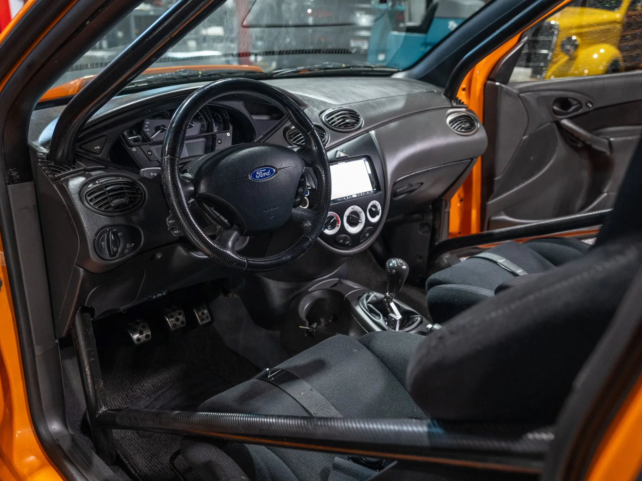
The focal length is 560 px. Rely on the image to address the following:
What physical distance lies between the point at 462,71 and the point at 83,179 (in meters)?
1.54

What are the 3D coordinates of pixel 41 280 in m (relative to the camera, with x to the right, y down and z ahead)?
(-0.66, 0.10, 1.34)

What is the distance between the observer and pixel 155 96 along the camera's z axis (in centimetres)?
141

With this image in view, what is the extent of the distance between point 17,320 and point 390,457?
0.99 meters

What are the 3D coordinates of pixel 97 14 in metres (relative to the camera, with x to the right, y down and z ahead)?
(-0.35, -0.36, 0.88)

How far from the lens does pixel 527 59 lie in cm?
237

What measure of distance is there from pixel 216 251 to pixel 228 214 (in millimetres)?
149

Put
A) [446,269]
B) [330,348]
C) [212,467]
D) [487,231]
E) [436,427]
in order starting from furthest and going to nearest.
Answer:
[487,231] → [446,269] → [330,348] → [212,467] → [436,427]

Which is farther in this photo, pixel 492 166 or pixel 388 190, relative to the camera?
pixel 492 166

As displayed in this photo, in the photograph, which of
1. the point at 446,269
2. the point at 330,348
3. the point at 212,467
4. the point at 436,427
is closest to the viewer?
the point at 436,427

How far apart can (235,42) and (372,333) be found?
137cm

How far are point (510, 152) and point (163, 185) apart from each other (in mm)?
1680

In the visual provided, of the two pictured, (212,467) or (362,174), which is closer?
(212,467)

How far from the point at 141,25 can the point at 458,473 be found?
2.11m

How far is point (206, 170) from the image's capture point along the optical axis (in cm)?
132

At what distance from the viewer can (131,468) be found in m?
1.62

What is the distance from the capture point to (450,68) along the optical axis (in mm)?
2294

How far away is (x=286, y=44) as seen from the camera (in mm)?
2315

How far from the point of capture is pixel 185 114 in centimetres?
122

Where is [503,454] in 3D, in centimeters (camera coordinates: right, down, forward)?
(20, 24, 63)

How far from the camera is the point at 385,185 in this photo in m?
1.89

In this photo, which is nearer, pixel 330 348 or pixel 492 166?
pixel 330 348

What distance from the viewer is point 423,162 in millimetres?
2045
